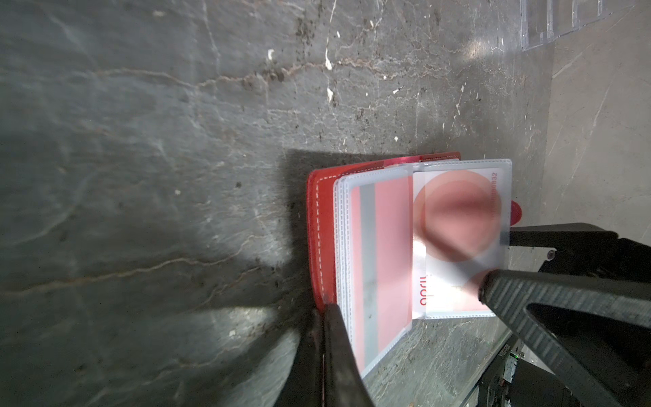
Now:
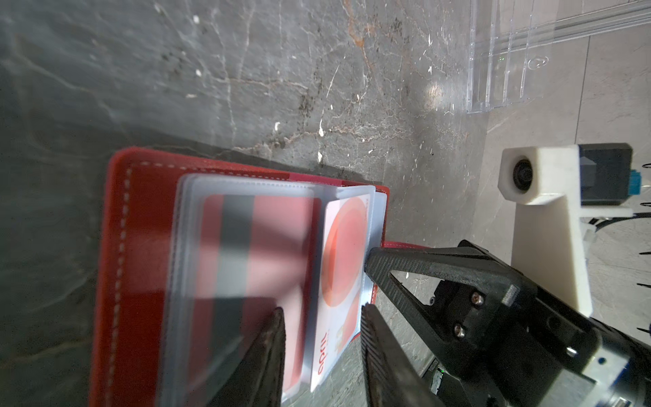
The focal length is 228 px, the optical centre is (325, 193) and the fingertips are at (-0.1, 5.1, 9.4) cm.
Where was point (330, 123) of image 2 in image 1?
[339, 54]
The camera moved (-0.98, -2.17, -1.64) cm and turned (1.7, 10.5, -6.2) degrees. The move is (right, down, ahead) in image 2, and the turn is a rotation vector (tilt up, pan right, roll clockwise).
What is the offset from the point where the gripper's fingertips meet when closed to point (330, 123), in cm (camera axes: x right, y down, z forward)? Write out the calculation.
In image 1: (339, 54)
Lens distortion: small
Without the rotation = (339, 54) rotated by (-1.7, -10.5, 6.2) degrees = (312, 63)
Parallax in y = 63 - 123 = -60 px
Pixels from centre = 63 - 193 = -130 px
Depth = (focal length * move down - pixels from centre * move ahead) / parallax = (228 * (-2.17) - (-130) * (-1.64)) / (-60) = (-494.76 - 213.2) / (-60) = -707.96 / (-60) = 11.8 cm
Right of the camera ≈ 0.3 cm
Down from the camera ≈ -3.4 cm
From the fingertips = (right, down, depth) - fingertips = (0.3, -3.4, 11.8) - (-0.1, 5.1, 9.4) = (0.4, -8.5, 2.4) cm
Between the fingers? no
